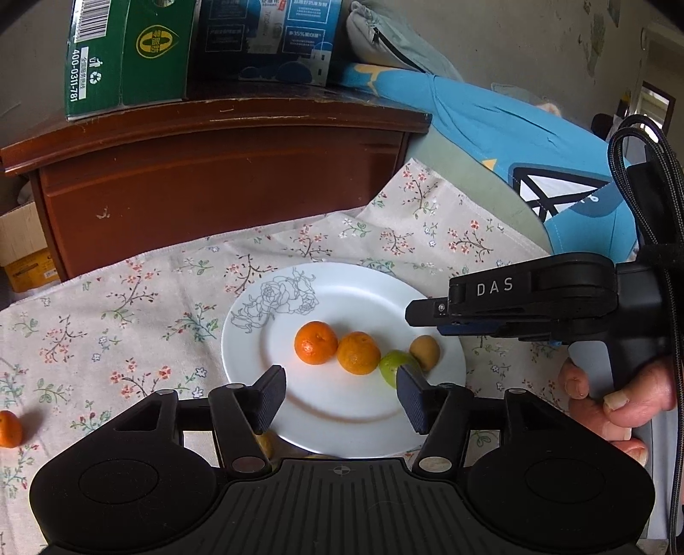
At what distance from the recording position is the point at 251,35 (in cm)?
37.2

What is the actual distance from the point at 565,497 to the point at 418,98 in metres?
0.47

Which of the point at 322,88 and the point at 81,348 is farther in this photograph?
the point at 322,88

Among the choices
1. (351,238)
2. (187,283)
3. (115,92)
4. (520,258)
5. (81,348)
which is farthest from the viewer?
(351,238)

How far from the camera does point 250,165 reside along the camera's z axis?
1.001ft

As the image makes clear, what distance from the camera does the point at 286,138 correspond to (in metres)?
0.30

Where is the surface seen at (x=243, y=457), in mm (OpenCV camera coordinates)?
(-23, 37, 63)

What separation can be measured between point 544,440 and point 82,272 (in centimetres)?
38.6

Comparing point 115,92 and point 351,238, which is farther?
point 351,238

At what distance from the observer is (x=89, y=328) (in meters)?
0.22

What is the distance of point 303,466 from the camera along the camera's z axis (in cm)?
6.0

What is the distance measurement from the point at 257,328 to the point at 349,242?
180 mm

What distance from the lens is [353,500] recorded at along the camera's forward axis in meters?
0.05

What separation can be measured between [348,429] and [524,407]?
14.7 cm

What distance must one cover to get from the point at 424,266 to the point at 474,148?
0.16 metres

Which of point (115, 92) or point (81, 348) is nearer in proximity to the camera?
point (115, 92)

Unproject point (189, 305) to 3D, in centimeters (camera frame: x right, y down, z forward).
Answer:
(-14.3, 0.9, 27.3)

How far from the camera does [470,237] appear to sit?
360 millimetres

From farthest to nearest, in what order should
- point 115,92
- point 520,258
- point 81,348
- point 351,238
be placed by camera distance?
point 351,238 → point 520,258 → point 81,348 → point 115,92

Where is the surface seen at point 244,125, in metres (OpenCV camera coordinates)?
(-0.091, -0.158, 0.257)

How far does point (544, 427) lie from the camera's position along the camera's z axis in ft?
0.24

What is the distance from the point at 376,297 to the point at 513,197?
19.5 cm

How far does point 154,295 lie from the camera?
26.9cm
